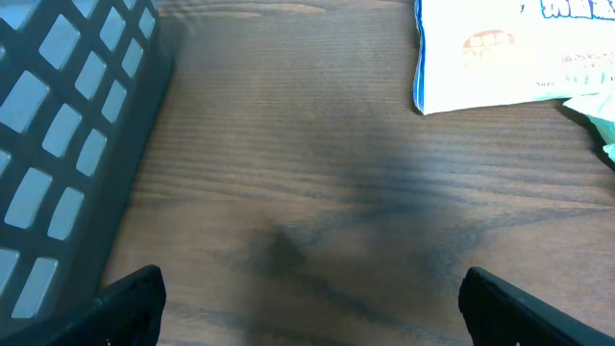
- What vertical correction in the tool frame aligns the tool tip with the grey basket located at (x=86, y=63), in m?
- The grey basket is 0.053 meters up.
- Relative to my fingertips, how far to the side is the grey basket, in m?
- Around 0.116 meters left.
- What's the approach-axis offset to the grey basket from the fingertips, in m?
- Approx. 0.100 meters.
